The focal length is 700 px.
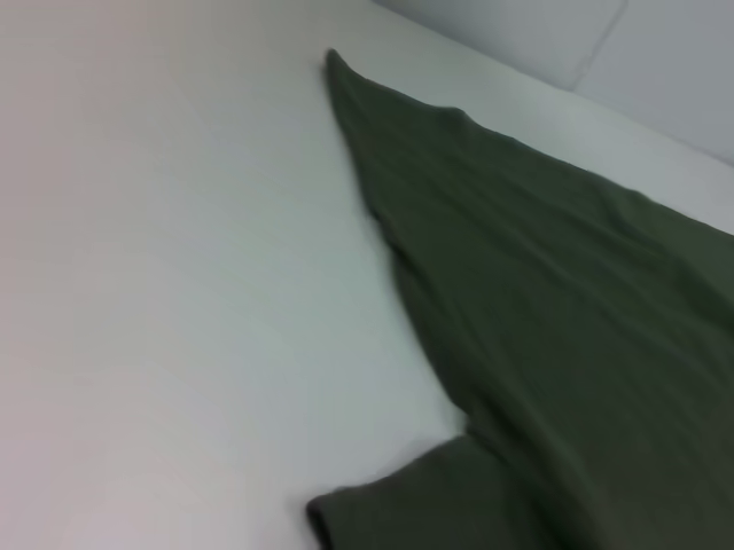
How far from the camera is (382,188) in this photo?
1.491 ft

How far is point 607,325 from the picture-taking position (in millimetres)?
446

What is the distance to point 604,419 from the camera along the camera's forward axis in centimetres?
35.1

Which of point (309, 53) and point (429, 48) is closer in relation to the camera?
point (309, 53)

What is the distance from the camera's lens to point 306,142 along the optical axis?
0.463 metres

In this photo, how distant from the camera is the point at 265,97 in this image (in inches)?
19.34

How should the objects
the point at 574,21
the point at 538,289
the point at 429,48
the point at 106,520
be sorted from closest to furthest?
the point at 106,520 < the point at 538,289 < the point at 429,48 < the point at 574,21

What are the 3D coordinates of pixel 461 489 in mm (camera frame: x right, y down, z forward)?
(39, 80, 266)

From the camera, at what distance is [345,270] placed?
354 millimetres

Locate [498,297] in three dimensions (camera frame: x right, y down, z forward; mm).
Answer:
(81, 10, 407)

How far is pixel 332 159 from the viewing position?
459 mm

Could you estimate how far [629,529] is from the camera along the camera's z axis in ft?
0.947

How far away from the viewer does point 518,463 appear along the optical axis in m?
0.292

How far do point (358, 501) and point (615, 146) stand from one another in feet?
2.543

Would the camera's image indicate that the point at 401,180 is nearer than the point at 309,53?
Yes

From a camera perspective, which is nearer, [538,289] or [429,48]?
[538,289]

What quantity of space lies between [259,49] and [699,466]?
433 mm

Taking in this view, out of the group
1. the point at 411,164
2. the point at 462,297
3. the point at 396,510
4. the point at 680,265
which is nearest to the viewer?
the point at 396,510

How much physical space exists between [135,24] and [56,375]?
13.40 inches

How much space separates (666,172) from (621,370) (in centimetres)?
59.9

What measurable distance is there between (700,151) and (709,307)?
2.341ft

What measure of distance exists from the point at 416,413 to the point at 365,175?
21.1cm

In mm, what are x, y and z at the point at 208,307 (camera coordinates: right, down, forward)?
(-61, 11, 283)
